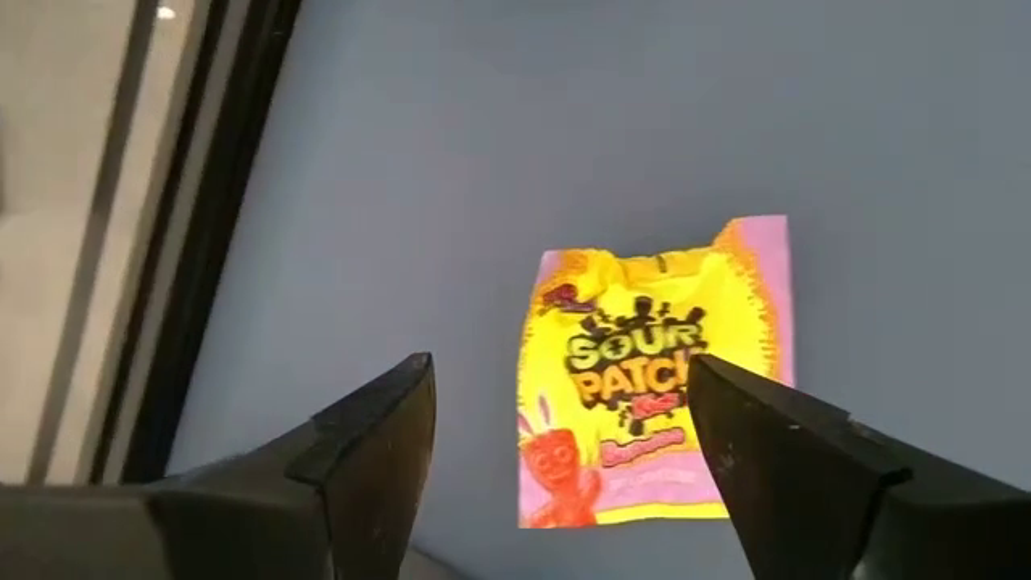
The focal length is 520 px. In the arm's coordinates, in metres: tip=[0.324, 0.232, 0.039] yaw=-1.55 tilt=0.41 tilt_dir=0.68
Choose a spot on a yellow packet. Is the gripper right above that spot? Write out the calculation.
Yellow packet: pixel (629, 313)
Where the gripper would land: (585, 366)
Error right in the picture ≈ 0.011 m
Error up in the picture ≈ 0.014 m
Picture right, in the arm's axes = (cos(yaw), sin(yaw)) = (cos(-1.55), sin(-1.55)) = (0.021, -1.000)
Picture up, in the arm's axes = (-sin(yaw), cos(yaw)) = (1.000, 0.021)
Move = error right × picture right + error up × picture up = 0.011 × (0.021, -1.000) + 0.014 × (1.000, 0.021) = (0.014, -0.011) m
Goal = tip + move = (0.324, 0.232) + (0.014, -0.011) = (0.338, 0.221) m
Length of the move = √(0.014² + (-0.011)²) = 0.018 m
Lined up (within 0.02 m)? 0.018 < 0.02, so yes
